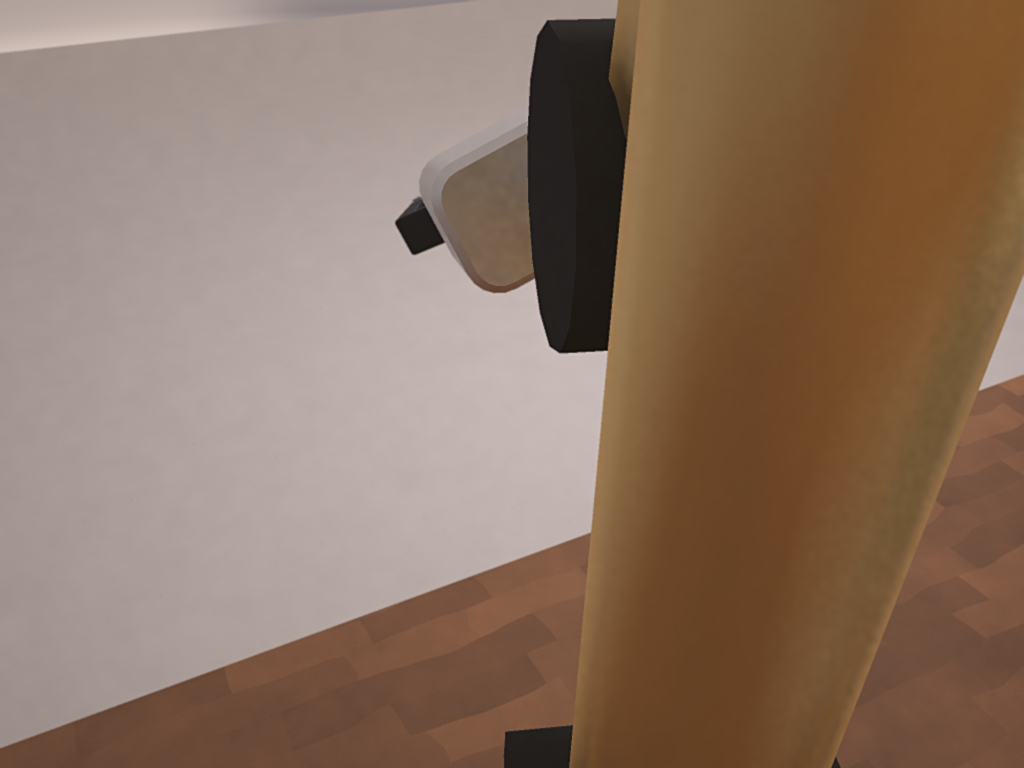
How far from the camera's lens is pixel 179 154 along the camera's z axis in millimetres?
2948

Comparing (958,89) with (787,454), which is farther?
(787,454)

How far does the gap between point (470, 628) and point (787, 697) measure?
373 millimetres

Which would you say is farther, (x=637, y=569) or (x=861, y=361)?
(x=637, y=569)

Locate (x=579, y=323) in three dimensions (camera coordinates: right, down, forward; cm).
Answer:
(1.7, -1.5, 24.4)

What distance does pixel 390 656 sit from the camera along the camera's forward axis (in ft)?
1.770

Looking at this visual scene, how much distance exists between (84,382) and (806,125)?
6.488 ft

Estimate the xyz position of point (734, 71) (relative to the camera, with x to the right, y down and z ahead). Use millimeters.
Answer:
(30, -42, 131)

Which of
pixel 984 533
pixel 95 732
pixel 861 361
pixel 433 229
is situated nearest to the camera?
pixel 861 361

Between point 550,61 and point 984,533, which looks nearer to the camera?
point 550,61

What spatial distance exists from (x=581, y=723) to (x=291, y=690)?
30.6 cm

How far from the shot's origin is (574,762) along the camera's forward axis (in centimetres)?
27.1

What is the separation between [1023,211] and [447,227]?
0.842 feet

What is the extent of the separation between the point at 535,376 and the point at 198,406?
642 millimetres

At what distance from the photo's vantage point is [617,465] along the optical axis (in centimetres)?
19.1

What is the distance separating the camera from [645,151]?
6.08 inches

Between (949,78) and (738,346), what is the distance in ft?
0.159

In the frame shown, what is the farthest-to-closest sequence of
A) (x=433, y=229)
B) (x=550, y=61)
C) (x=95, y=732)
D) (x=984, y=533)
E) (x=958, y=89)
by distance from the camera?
(x=984, y=533)
(x=95, y=732)
(x=433, y=229)
(x=550, y=61)
(x=958, y=89)

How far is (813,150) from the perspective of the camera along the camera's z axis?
13.0cm

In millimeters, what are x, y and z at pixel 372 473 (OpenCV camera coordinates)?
(-238, 152, 1675)

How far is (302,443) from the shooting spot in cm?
174.5

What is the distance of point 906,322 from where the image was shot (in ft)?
0.472

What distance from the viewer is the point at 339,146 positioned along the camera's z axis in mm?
3014
